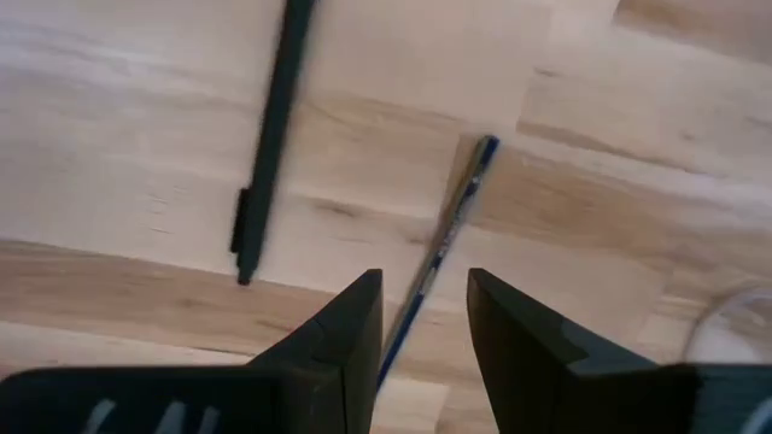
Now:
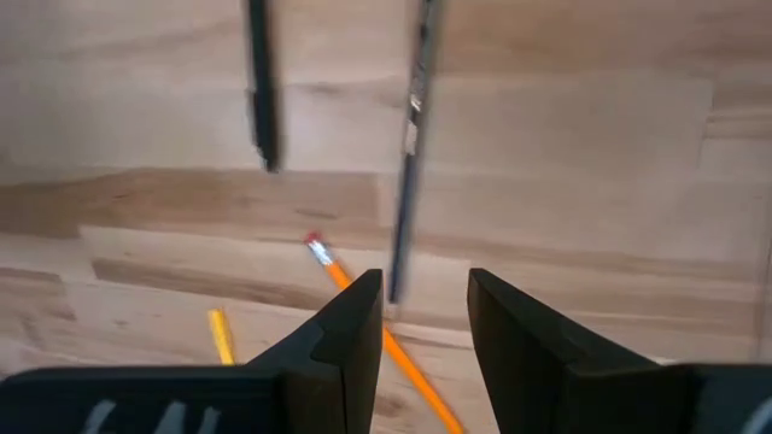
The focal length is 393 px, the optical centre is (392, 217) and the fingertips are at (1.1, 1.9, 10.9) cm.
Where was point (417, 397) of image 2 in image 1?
out of view
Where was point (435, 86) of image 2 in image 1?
[459, 235]
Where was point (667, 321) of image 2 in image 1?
out of view
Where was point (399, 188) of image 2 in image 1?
[400, 318]
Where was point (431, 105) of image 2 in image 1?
[450, 251]
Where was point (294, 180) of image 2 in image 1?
[268, 292]
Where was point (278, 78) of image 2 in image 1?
[282, 183]
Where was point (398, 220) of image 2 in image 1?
[394, 342]
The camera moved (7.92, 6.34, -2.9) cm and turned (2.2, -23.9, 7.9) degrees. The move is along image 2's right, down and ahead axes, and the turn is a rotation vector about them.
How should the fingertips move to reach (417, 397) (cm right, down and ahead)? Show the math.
Match in image 1: out of view, so can't triangulate
Depth by eye ≈ 24.0 cm
Right of the camera = (x − centre x) × depth ÷ focal length = (417 − 392) × 24.0 ÷ 393 = 1.5 cm
Down from the camera = (y − centre y) × depth ÷ focal length = (397 − 217) × 24.0 ÷ 393 = 11.0 cm
From the fingertips = (right, down, depth) − fingertips = (1.5, 11.0, 24.0) − (1.1, 1.9, 10.9) = (0.4, 9.1, 13.1) cm
Is that point where the fingertips would close? no
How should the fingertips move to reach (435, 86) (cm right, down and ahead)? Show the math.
Match in image 1: (459, 235)
Lens distortion: small
Corrected for the turn = (459, 235) rotated by (-2.2, 23.9, -7.9) degrees = (656, 231)
Disparity in x = 656 − 435 = 221 px
Pixels from centre = 656 − 392 = 264 px
Depth = (focal length × move right − pixels from centre × move ahead) ÷ disparity = (393 × 7.92 − 264 × (-2.9)) ÷ 221 = (3112.56 − (-765.6)) ÷ 221 = 3878.16 ÷ 221 = 17.5 cm
Right of the camera = (x − centre x) × depth ÷ focal length = (435 − 392) × 17.5 ÷ 393 = 1.9 cm
Down from the camera = (y − centre y) × depth ÷ focal length = (86 − 217) × 17.5 ÷ 393 = -5.8 cm
From the fingertips = (right, down, depth) − fingertips = (1.9, -5.8, 17.5) − (1.1, 1.9, 10.9) = (0.8, -7.7, 6.6) cm
Is that point where the fingertips would close? no
